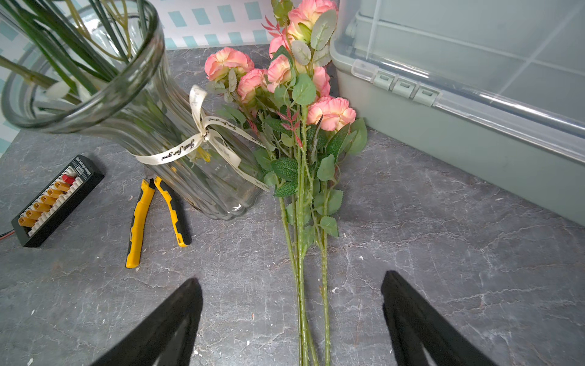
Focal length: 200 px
approx. length of the pink bloom at x=332, y=108 (cm): 6.4
depth of the pink bloom at x=332, y=108 (cm): 25.6
the yellow-handled pliers at x=135, y=249 distance from the pink bloom at x=332, y=108 (cm): 32.7
the yellow-handled pliers depth (cm): 29.2
